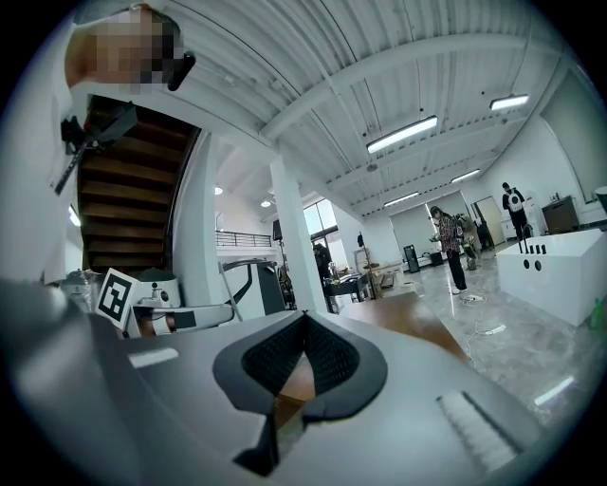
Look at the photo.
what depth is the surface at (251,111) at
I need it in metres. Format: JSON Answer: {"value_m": 1.3}
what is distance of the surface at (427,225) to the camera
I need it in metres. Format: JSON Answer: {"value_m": 4.2}
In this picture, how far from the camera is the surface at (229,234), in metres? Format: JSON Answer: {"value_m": 6.8}
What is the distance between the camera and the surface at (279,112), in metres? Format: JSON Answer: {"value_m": 1.4}
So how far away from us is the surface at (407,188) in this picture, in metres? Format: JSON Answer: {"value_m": 3.6}
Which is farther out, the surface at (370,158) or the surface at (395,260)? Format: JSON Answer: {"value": "surface at (395,260)"}
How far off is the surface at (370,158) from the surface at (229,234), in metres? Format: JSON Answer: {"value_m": 6.9}
